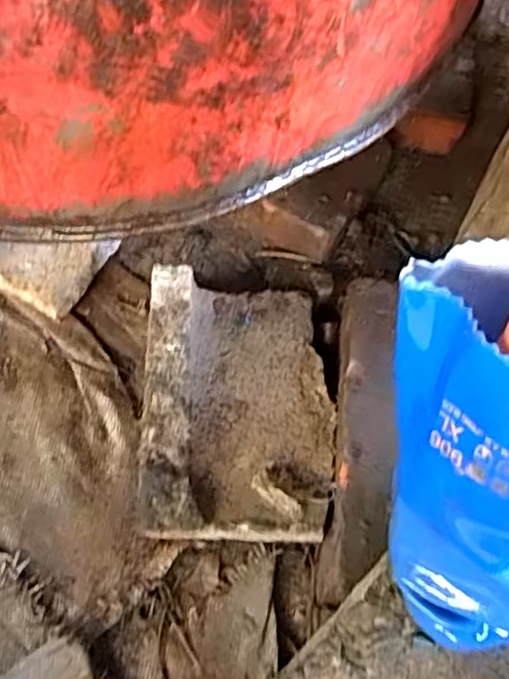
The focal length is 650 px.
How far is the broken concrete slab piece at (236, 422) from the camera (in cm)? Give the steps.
Edge pixels: (186, 265), (186, 541)
Actual size ≈ 19.8 cm
Apparent size = 541 - 265 = 276 px
Depth = focal length · actual size / apparent size = 650 · 19.8 / 276 = 46.6 cm
